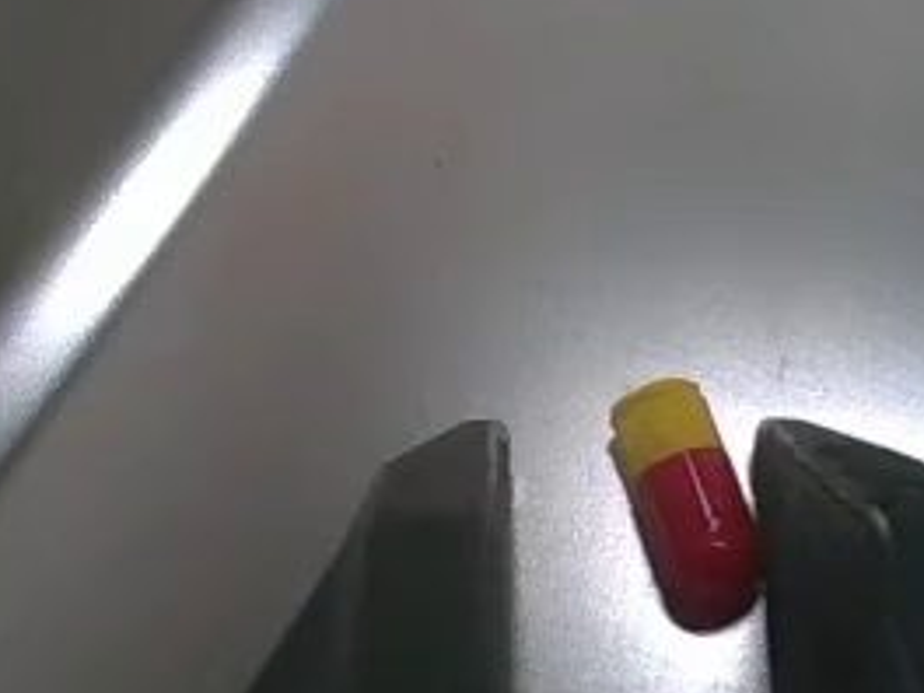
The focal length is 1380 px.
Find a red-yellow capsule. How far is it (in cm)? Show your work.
Position in the image: (687, 505)
Edge pixels: (648, 383), (728, 625)
Size in the image = √((728 - 648)² + (625 - 383)²) = 255 px
Physical size ≈ 1.9 cm
Depth = focal length × physical size / size in the image = 1380 × 1.9 / 255 = 10.3 cm
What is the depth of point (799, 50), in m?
0.122
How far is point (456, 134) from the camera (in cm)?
11.7
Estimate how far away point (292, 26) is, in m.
0.121
